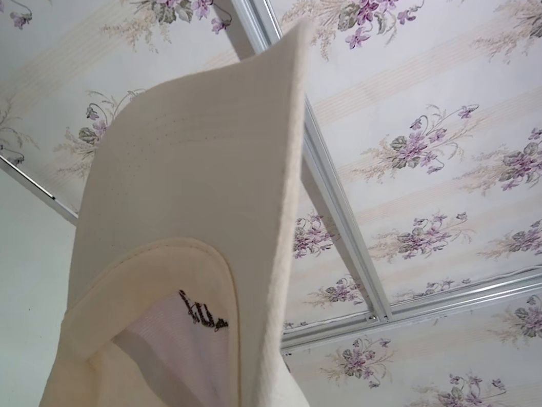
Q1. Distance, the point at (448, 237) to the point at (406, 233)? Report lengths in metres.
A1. about 0.091 metres

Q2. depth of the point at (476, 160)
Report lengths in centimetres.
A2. about 58.3 centimetres

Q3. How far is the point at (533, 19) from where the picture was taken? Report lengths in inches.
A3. about 17.4 inches

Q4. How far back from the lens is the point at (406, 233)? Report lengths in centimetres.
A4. about 68.9 centimetres

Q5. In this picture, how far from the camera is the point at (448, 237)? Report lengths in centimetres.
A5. about 70.7 centimetres

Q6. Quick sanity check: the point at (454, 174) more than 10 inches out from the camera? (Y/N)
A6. Y

